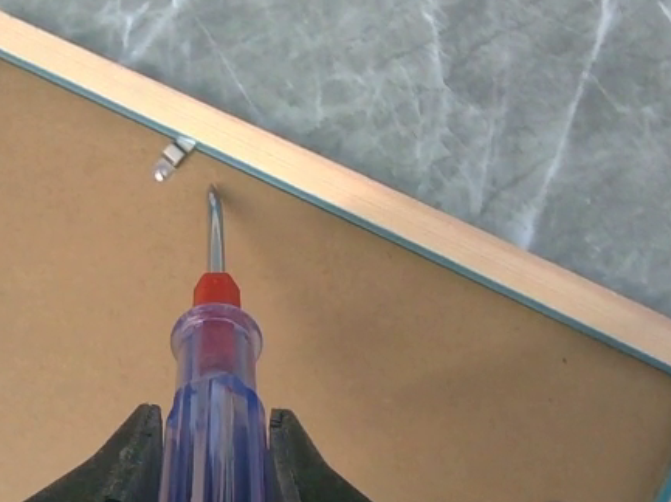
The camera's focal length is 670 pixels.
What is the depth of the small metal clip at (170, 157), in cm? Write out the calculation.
Real span: about 2.1 cm
Opposite edges: (154, 177), (187, 138)
Span in pixels = sqrt((187 - 154)^2 + (177 - 138)^2) = 51 px
Distance from the camera = focal length * real span / span in pixels = 670 * 2.1 / 51 = 27.6 cm
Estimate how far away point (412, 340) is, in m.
0.253
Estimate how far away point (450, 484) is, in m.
0.245
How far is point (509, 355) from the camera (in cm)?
24.7
